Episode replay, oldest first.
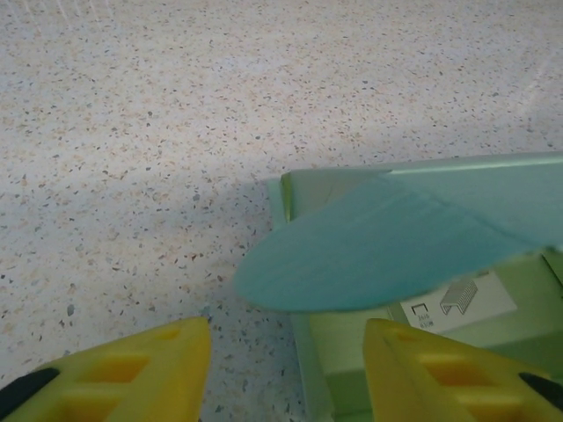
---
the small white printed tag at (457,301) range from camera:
0.174 metres
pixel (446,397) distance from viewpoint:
0.056 metres
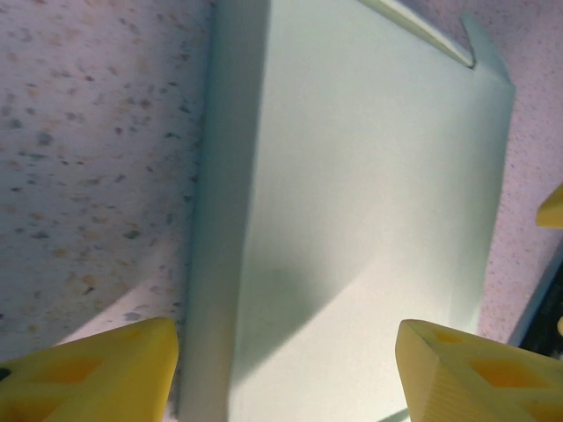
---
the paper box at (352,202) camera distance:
0.111 metres
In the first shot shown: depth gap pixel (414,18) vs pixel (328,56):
0.051 metres
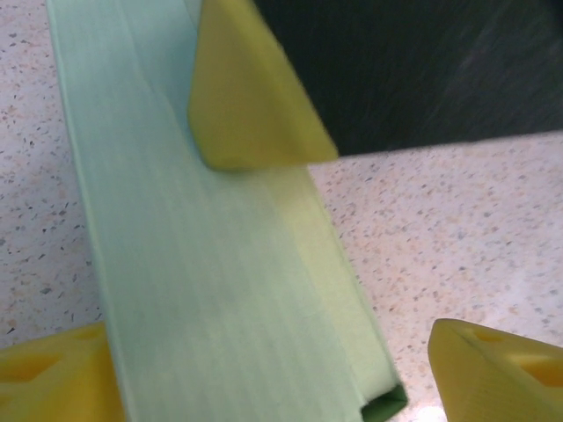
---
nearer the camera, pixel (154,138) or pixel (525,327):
Pixel (154,138)
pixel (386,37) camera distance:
0.044 metres
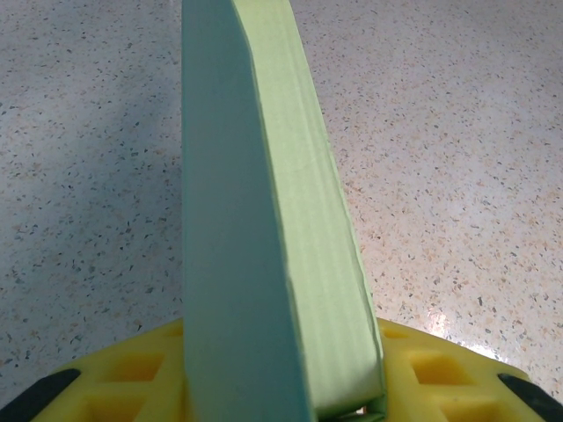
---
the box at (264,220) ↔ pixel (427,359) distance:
0.043 metres
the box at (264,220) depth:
0.068 metres
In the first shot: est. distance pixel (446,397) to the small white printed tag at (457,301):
0.135 metres
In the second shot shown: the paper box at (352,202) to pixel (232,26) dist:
0.066 metres
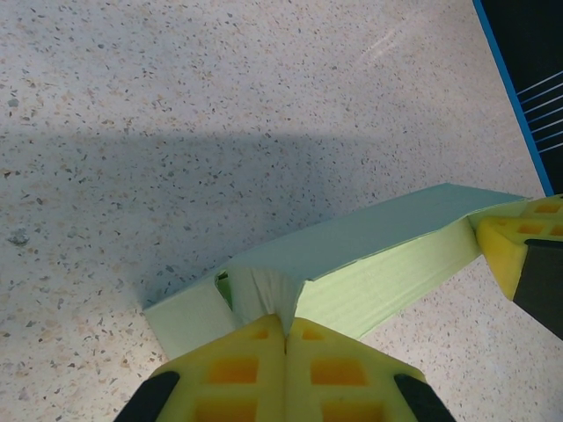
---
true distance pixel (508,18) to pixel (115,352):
0.776 metres
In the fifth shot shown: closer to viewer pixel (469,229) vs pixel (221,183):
Pixel (469,229)
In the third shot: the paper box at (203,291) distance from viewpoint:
0.067 metres
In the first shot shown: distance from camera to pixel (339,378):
0.151 metres
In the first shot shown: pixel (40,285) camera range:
0.168 metres
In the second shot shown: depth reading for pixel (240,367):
0.093 metres
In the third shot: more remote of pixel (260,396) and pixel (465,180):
Pixel (465,180)
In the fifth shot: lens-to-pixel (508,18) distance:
0.607 metres
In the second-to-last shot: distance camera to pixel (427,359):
0.067 metres
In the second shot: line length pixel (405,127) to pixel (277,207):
0.062 metres
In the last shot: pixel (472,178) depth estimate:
0.415 metres
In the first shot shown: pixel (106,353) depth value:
0.070 metres
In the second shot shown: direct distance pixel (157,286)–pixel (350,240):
0.065 metres
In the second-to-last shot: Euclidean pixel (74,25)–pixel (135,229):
0.215 metres
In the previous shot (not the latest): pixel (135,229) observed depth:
0.206 metres
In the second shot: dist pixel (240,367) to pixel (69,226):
0.062 metres
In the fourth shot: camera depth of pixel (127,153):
0.233 metres
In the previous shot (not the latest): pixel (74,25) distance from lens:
0.295 metres
